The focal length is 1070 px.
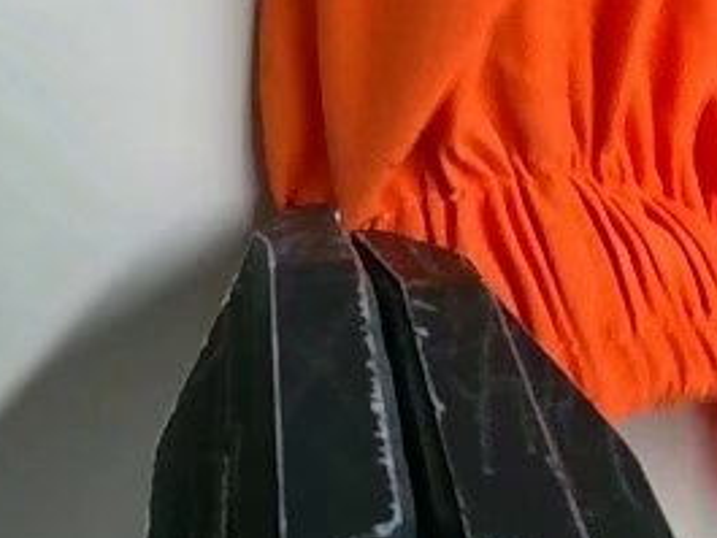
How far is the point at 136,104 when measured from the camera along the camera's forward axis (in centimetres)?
9.3

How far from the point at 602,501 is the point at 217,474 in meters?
0.02

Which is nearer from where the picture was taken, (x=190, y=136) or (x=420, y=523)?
(x=420, y=523)

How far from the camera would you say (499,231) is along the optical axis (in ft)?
0.34

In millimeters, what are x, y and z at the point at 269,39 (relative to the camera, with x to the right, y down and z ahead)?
(-8, -20, 92)

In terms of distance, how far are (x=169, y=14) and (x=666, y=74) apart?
0.06 meters

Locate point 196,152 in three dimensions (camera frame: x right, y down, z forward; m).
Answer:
(-0.015, -0.011, 0.098)

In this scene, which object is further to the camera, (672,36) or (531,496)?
(672,36)

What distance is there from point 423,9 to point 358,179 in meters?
0.01

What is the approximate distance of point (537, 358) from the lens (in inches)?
2.85

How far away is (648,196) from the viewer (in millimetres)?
117

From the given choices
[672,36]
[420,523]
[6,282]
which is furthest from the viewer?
[672,36]

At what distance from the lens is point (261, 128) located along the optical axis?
9.6 centimetres

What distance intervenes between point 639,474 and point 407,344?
0.053ft

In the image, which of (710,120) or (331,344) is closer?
(331,344)

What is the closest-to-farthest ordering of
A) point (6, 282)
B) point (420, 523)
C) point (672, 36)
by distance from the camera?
point (420, 523) < point (6, 282) < point (672, 36)

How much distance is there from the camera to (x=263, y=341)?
0.230 ft

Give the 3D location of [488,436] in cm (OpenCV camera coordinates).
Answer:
(0.8, 1.0, 6.6)

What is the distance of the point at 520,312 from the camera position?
105 millimetres

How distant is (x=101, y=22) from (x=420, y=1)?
0.03 m

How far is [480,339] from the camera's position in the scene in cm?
7.2

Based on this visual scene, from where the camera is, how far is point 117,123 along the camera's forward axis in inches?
3.63
